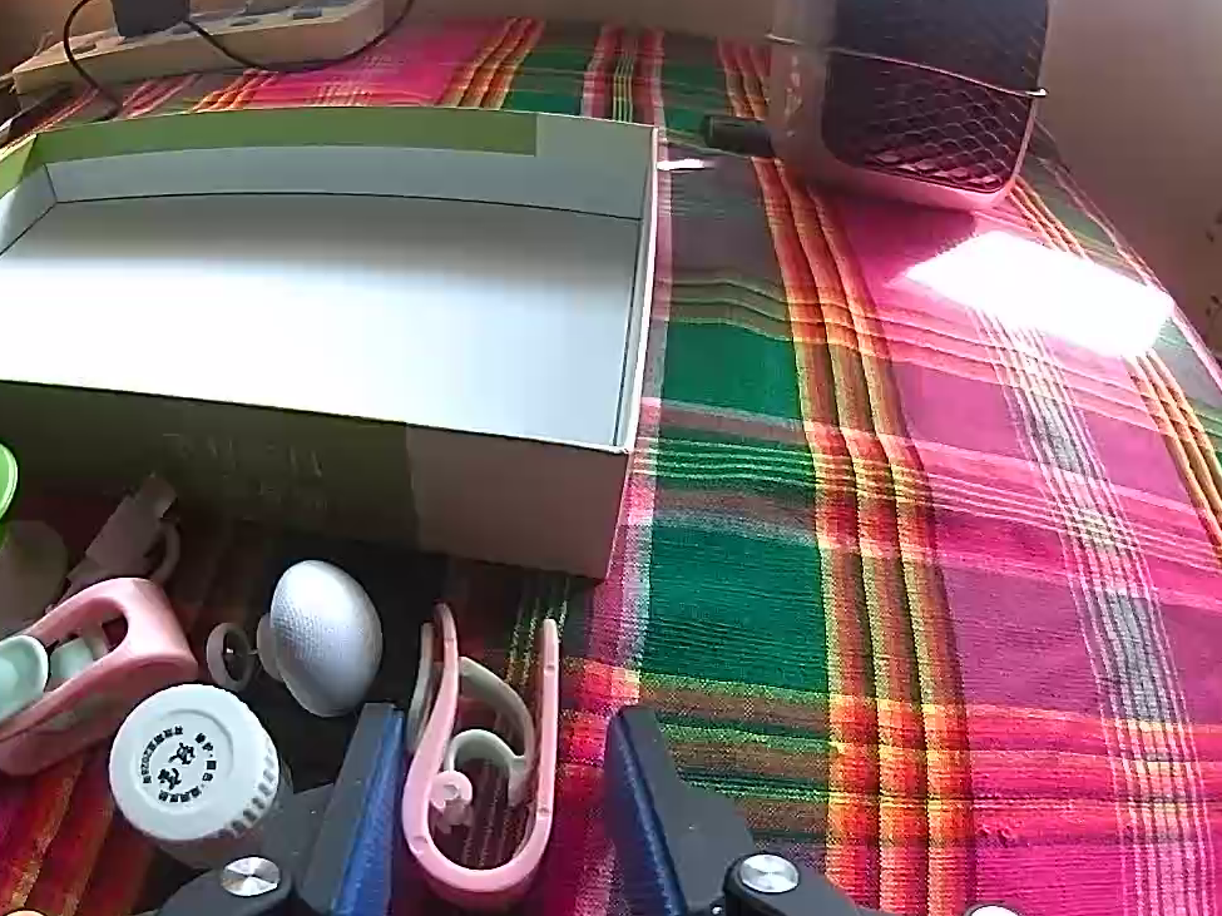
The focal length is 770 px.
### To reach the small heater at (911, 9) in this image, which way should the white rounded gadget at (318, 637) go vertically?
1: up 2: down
1

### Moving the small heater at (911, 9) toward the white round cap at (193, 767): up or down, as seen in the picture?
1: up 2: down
2

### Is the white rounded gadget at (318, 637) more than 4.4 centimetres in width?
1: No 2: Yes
1

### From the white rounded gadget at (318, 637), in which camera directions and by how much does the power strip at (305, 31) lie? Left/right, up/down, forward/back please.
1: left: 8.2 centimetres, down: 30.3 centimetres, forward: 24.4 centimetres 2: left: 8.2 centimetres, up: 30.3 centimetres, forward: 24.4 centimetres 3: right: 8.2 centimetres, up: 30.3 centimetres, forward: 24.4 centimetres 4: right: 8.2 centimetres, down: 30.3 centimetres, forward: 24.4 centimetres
2

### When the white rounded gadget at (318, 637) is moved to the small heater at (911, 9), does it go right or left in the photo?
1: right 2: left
1

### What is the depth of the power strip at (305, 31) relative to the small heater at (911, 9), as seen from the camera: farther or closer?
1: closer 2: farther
2

